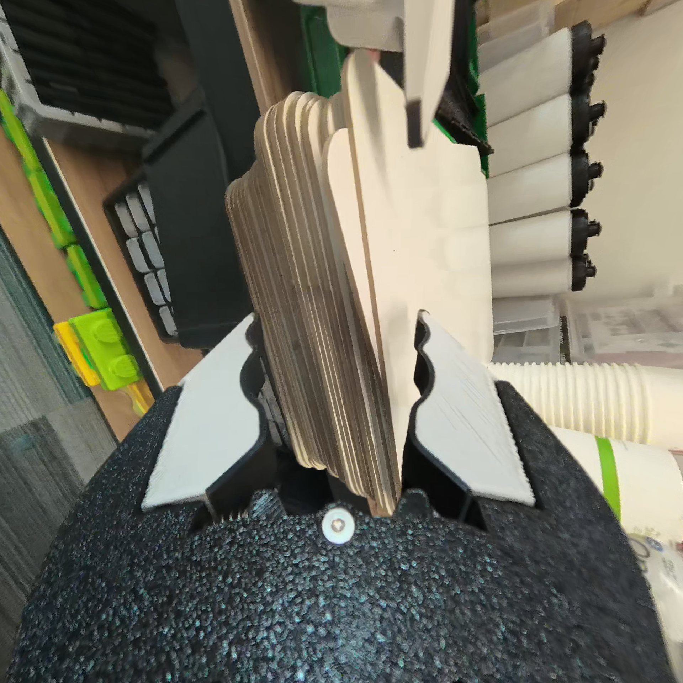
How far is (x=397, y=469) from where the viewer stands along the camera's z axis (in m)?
0.16

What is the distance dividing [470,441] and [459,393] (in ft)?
0.06

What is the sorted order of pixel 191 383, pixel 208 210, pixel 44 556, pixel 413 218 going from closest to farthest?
pixel 191 383 < pixel 413 218 < pixel 208 210 < pixel 44 556

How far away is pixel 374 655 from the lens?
3.8 cm

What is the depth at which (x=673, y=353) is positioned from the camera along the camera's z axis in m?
0.37

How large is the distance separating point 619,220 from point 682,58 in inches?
10.28

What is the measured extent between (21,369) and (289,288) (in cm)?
119.7

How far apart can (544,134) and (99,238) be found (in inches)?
28.49

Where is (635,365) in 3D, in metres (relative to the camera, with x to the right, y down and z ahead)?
(0.300, 0.025, 0.293)

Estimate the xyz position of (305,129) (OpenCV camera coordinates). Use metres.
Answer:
(-0.015, -0.090, 0.122)

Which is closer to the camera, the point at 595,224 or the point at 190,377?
the point at 190,377

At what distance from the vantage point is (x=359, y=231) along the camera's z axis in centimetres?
12.8

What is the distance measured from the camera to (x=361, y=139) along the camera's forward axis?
0.400ft

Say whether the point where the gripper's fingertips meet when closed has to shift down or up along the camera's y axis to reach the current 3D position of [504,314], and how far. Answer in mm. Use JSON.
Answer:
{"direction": "up", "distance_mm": 35}

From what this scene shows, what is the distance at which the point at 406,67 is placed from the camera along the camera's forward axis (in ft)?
0.33

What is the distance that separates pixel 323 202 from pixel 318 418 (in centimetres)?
12.9

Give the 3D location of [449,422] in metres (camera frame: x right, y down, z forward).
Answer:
(0.029, 0.022, 0.077)

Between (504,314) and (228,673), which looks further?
(504,314)

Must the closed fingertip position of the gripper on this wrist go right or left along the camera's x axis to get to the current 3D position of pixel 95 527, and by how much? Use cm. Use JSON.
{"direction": "left", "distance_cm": 4.7}

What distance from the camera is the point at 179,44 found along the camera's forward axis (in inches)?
23.53

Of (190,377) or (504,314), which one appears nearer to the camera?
(190,377)

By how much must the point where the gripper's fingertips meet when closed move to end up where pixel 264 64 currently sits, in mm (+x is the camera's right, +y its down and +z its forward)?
(-58, -193, 62)

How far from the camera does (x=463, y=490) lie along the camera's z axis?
0.201 feet

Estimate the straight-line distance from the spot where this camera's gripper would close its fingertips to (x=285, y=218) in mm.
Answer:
55

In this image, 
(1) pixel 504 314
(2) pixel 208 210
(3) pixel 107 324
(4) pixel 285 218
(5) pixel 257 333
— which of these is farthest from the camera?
(3) pixel 107 324

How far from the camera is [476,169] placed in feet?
1.02

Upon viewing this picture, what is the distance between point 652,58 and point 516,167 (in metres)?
0.38
